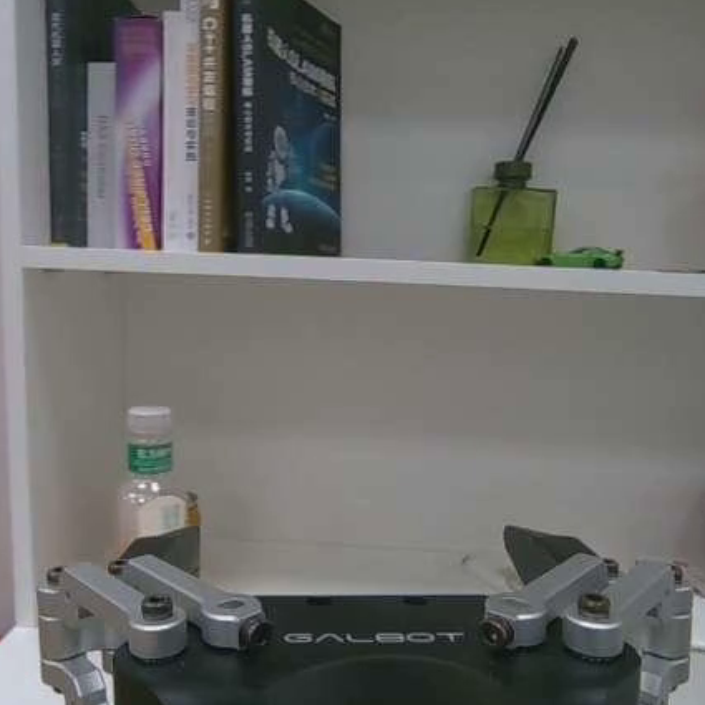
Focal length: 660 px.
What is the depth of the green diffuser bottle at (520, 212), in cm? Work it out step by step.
True span ≈ 8.8 cm
Edges: (472, 210), (555, 215)
Span in pixels = √((555 − 472)² + (215 − 210)²) = 83 px
Depth = focal length × true span ÷ span in pixels = 660 × 8.8 ÷ 83 = 70.0 cm
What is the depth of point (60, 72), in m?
0.565
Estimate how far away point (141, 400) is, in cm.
80.0
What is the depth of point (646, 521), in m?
0.789
